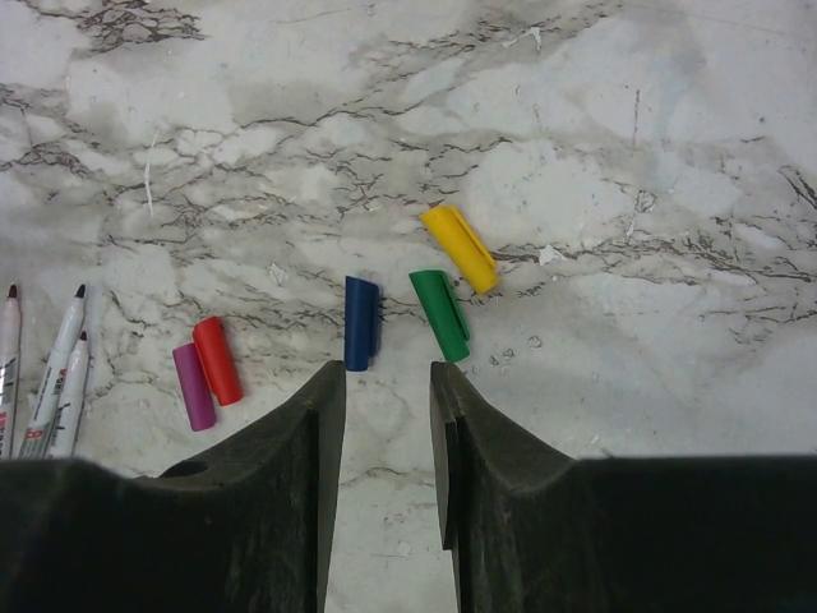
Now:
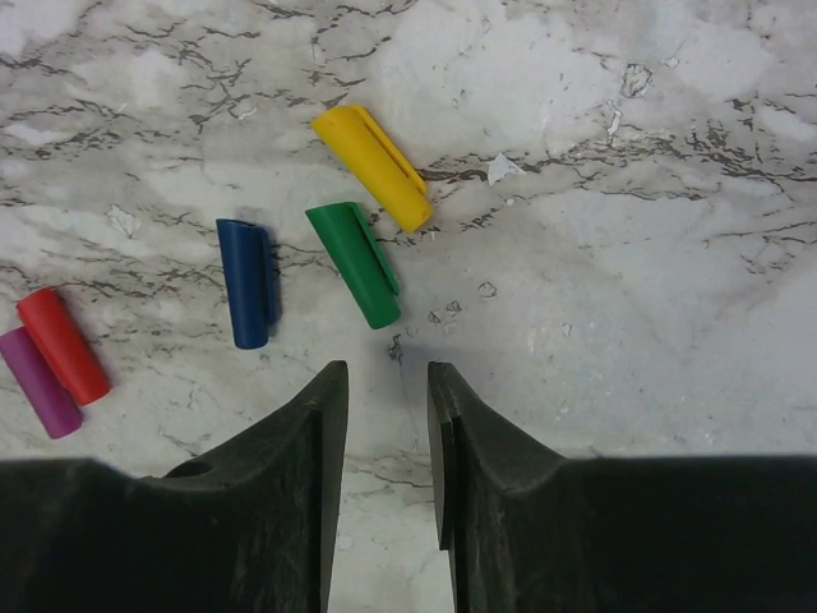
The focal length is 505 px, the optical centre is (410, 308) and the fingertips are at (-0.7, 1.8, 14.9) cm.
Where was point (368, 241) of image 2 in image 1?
[450, 299]
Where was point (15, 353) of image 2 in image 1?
[184, 362]
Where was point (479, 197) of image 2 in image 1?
[532, 273]
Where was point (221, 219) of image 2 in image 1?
[348, 276]
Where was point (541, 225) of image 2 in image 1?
[577, 296]
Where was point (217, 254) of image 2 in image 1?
[340, 301]
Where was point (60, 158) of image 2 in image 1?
[244, 229]
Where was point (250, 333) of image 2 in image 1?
[357, 360]
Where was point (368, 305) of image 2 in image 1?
[445, 346]
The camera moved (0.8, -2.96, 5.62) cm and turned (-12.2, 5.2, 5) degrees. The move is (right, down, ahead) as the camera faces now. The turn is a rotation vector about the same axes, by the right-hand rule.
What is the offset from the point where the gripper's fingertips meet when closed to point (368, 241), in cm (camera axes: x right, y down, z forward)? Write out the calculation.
Same point in image 1: (450, 299)
Lens distortion: small
Corrected for the turn = (450, 299) rotated by (12.2, -5.2, -5) degrees = (399, 188)
Disparity in y = 188 - 241 = -53 px
Pixels from centre = 188 - 308 = -120 px
Depth = (focal length * move down - pixels from centre * move ahead) / disparity = (505 * (-2.96) - (-120) * 5.62) / (-53) = (-1494.8 - (-674.4)) / (-53) = -820.4 / (-53) = 15.5 cm
Right of the camera = (x - centre x) * depth / focal length = (368 - 410) * 15.5 / 505 = -1.3 cm
Down from the camera = (y - centre y) * depth / focal length = (241 - 308) * 15.5 / 505 = -2.1 cm
Offset = (right, down, depth) - fingertips = (-1.3, -2.1, 15.5) - (-0.7, 1.8, 14.9) = (-0.6, -3.9, 0.6) cm
Would the fingertips close on that exact spot? no
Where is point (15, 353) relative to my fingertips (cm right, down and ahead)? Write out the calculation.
Same point in image 1: (184, 362)
Lens distortion: small
Corrected for the turn = (184, 362) rotated by (12.2, -5.2, -5) degrees = (129, 277)
Disparity in x = 129 - 15 = 114 px
Pixels from centre = 129 - 410 = -281 px
Depth = (focal length * move right - pixels from centre * move ahead) / disparity = (505 * 0.8 - (-281) * 5.62) / 114 = (404 - (-1579.22)) / 114 = 1983.22 / 114 = 17.4 cm
Right of the camera: about -13.8 cm
Down from the camera: about 1.5 cm
Offset = (right, down, depth) - fingertips = (-13.8, 1.5, 17.4) - (-0.7, 1.8, 14.9) = (-13.1, -0.3, 2.5) cm
Would the fingertips close on that exact spot? no
